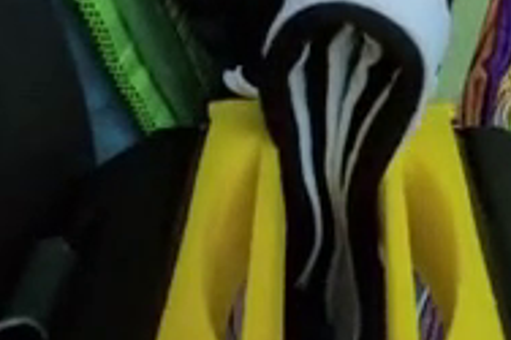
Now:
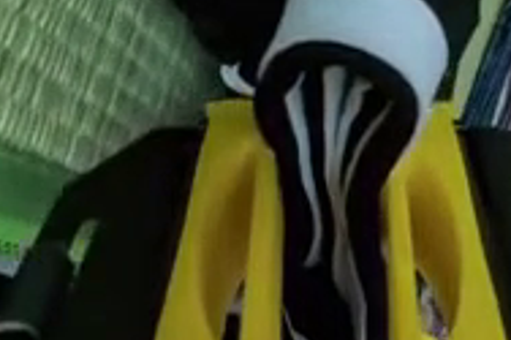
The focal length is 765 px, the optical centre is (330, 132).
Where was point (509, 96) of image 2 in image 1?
hidden
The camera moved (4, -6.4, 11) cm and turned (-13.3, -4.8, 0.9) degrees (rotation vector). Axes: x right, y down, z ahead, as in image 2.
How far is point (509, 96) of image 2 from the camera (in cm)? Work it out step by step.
In image 1: hidden, so can't triangulate
Depth ≈ 88.3 cm
